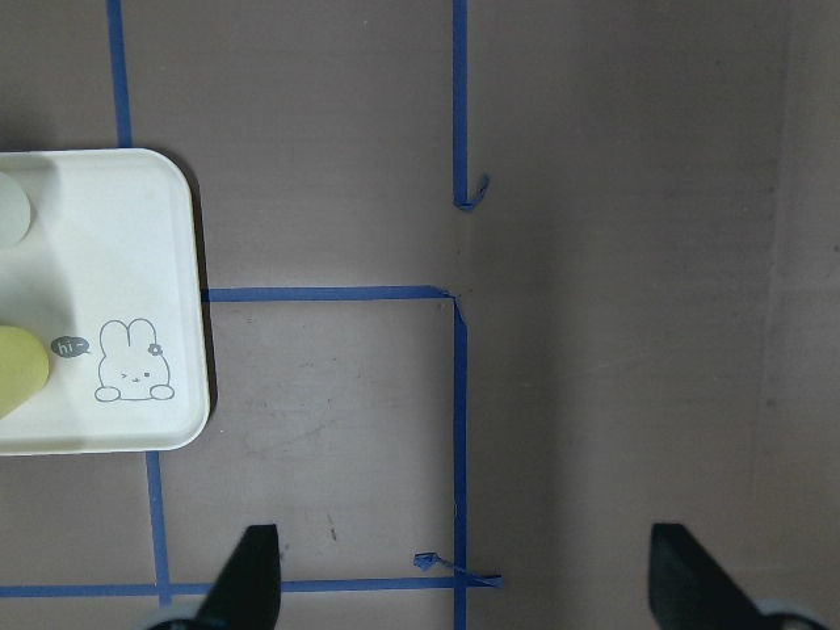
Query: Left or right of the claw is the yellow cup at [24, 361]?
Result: left
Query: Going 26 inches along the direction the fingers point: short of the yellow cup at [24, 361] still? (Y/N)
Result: N
